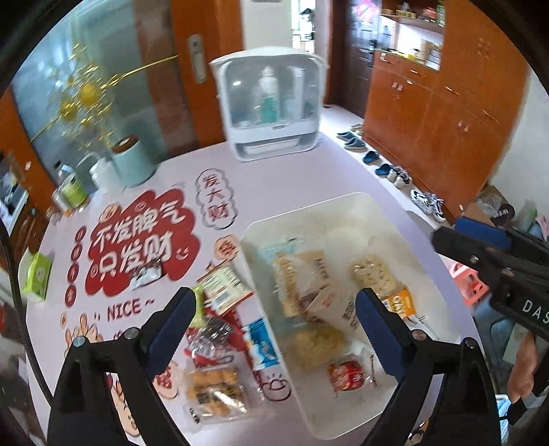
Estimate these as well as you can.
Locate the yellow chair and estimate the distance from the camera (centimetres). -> can't see any yellow chair
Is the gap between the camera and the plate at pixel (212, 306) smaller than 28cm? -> can't see any plate
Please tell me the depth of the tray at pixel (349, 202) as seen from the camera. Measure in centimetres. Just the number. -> 35.8
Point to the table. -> (343, 171)
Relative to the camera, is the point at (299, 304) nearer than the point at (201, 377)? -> no
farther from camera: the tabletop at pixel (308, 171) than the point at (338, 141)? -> no
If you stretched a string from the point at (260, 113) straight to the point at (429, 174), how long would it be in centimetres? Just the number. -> 160.5
